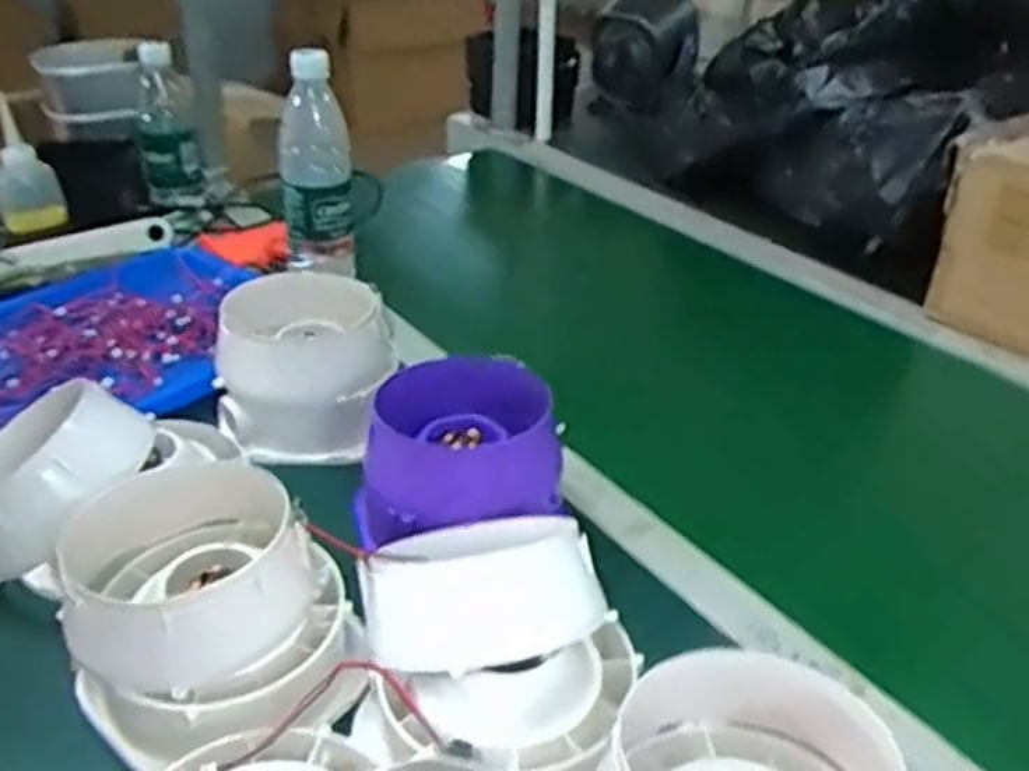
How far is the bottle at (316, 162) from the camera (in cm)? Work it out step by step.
Opposite edges: (310, 47), (319, 270)
Real size ≈ 21.8 cm
Size in pixels = √((319 - 310)² + (270 - 47)²) = 223 px
Focal length ≈ 940 px
Depth = focal length · real size / size in pixels = 940 · 21.8 / 223 = 91.9 cm
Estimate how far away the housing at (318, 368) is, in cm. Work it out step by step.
Opposite edges: (307, 271), (307, 464)
Real size ≈ 15.0 cm
Size in pixels = 464 - 271 = 193 px
Depth = focal length · real size / size in pixels = 940 · 15.0 / 193 = 73.1 cm
